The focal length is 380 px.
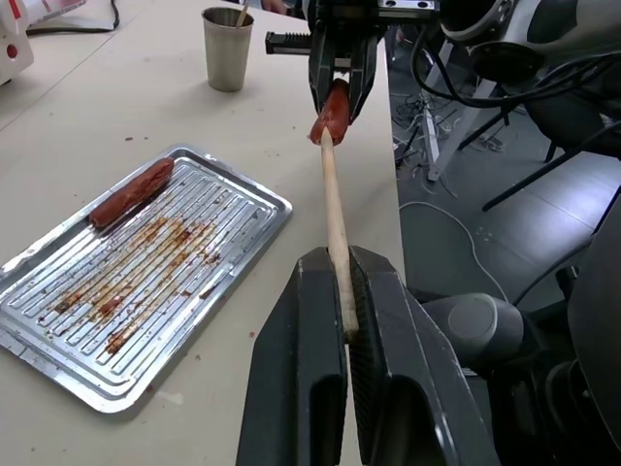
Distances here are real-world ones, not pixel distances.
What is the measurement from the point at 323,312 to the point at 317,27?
0.787ft

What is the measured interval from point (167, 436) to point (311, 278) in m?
0.20

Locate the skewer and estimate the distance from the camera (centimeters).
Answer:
[333, 214], 11.6 centimeters

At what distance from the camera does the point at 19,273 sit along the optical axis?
0.27 meters

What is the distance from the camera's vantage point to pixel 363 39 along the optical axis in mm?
251

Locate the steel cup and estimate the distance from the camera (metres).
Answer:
[228,49], 0.436 metres

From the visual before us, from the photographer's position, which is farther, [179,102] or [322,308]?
[179,102]

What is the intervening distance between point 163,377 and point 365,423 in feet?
0.70

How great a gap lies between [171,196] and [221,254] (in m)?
0.08

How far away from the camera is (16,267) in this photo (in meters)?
0.27

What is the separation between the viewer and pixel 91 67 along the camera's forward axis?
1.545ft

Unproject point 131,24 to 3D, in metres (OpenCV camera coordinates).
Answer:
(-0.264, -0.318, 0.565)

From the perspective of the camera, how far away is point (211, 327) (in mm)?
273

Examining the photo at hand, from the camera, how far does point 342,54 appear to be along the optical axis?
0.26 m

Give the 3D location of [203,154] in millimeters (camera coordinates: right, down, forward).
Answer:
(-106, -83, 385)

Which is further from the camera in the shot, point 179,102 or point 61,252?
point 179,102

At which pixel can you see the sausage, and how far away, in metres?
(331,108), 0.227 metres

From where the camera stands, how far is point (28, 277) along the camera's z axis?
0.894ft

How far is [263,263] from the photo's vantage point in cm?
32.2

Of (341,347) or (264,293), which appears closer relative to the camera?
(341,347)
